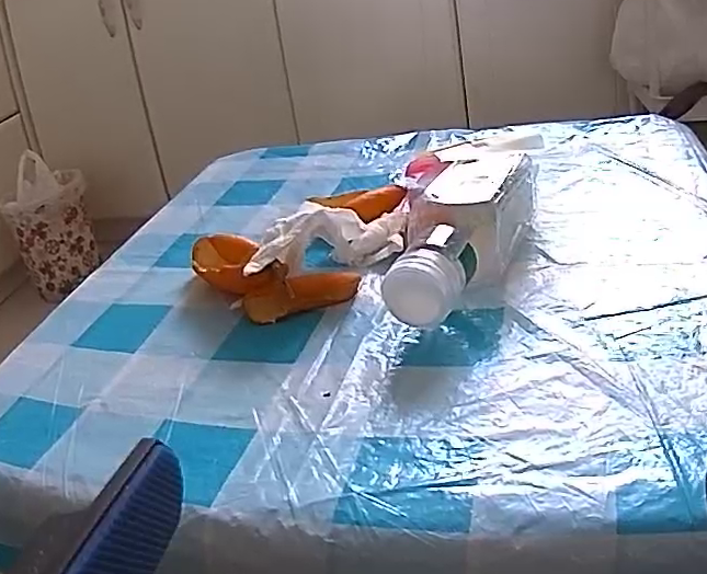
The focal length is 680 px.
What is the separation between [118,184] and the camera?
5.278 ft

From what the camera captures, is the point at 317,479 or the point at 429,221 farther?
the point at 429,221

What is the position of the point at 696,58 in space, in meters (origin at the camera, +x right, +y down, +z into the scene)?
(0.521, -0.354, 0.898)

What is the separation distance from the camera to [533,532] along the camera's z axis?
23.5 centimetres

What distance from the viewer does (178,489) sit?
0.384ft

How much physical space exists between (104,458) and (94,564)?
0.251 meters

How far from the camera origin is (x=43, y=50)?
4.794ft

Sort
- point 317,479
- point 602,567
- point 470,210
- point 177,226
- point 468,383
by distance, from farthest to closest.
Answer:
1. point 177,226
2. point 470,210
3. point 468,383
4. point 317,479
5. point 602,567

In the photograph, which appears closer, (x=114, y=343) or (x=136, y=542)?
(x=136, y=542)

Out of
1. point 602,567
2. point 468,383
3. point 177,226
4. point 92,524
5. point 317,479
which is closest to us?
point 92,524

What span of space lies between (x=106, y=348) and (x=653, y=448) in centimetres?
32.6

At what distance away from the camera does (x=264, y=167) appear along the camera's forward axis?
66.8 centimetres

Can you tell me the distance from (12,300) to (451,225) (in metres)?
1.453

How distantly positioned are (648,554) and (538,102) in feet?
3.795

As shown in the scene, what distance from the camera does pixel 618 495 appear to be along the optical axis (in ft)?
0.784

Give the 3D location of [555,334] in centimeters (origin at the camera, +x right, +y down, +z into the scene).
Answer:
(10.7, 2.6, 34.7)

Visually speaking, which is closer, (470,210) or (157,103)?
(470,210)

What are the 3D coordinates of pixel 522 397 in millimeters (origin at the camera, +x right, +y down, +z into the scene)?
(79, 52, 307)

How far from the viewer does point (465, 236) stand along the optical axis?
383 millimetres

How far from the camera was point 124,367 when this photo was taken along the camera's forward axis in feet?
1.283

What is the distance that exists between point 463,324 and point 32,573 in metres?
0.312

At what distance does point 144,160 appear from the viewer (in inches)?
61.27

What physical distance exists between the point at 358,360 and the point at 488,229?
110mm
